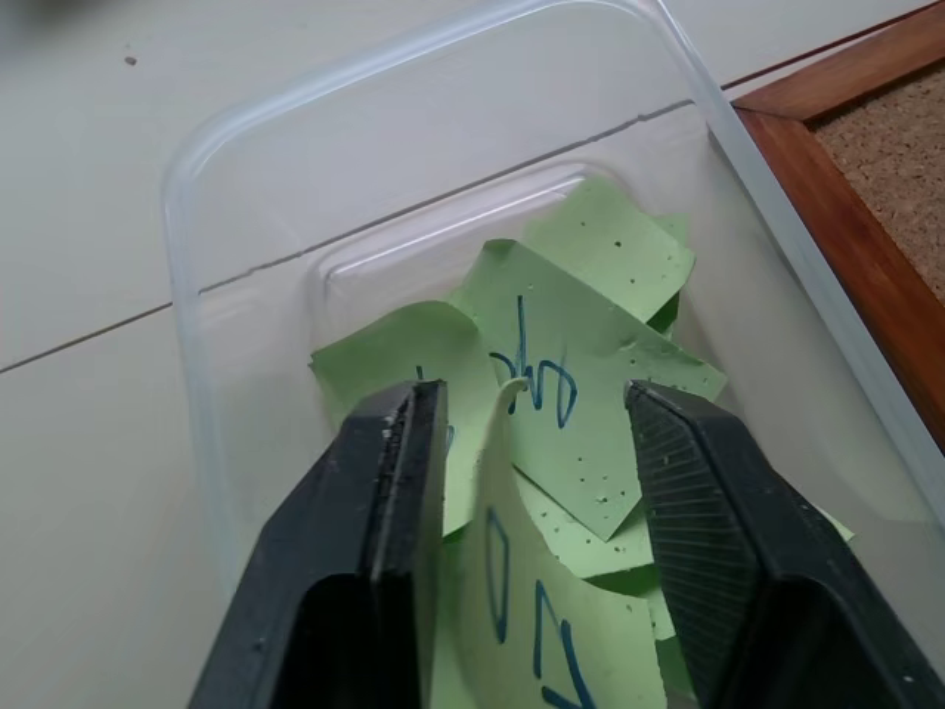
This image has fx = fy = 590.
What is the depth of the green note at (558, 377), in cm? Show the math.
True span ≈ 4.2 cm
Edge pixels: (514, 437), (613, 303)
Apparent span = √((613 − 514)² + (437 − 303)²) = 167 px
Depth = focal length × true span ÷ apparent span = 590 × 4.2 ÷ 167 = 14.8 cm
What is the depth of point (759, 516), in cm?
6.2
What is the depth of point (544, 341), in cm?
14.9
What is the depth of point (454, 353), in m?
0.151
